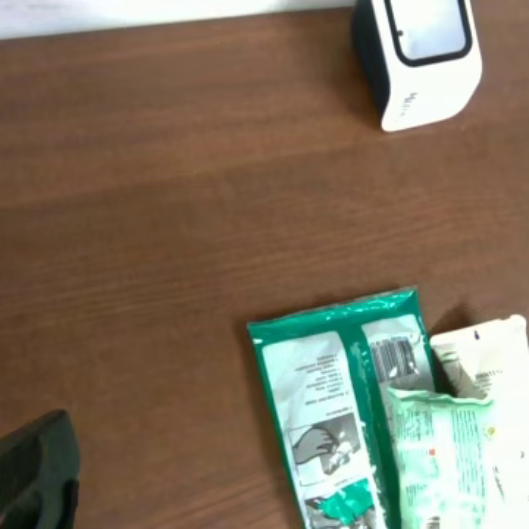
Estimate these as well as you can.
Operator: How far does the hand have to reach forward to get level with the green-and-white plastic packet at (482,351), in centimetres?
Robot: 23.8
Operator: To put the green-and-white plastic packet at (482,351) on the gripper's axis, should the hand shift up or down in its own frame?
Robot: down
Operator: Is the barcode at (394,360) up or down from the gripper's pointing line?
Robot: down
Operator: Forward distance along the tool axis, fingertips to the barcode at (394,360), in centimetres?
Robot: 23.3
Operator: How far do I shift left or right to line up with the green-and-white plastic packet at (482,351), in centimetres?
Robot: right: 13.2
